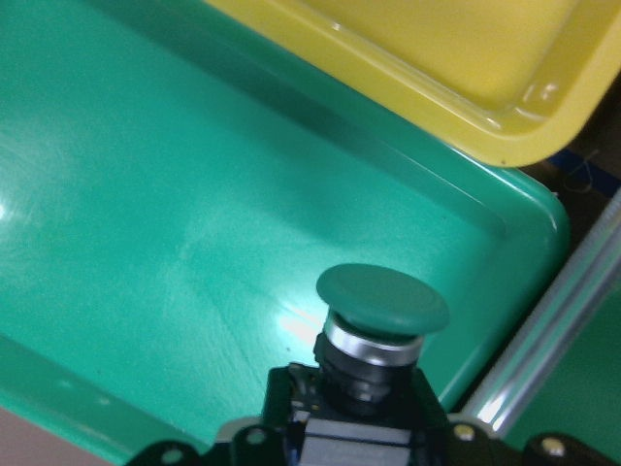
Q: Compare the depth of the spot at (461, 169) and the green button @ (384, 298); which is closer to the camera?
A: The green button @ (384, 298).
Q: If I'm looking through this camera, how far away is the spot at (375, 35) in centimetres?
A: 22.1cm.
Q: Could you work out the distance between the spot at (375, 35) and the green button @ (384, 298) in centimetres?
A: 14.3cm.
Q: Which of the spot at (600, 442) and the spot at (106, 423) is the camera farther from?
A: The spot at (106, 423).
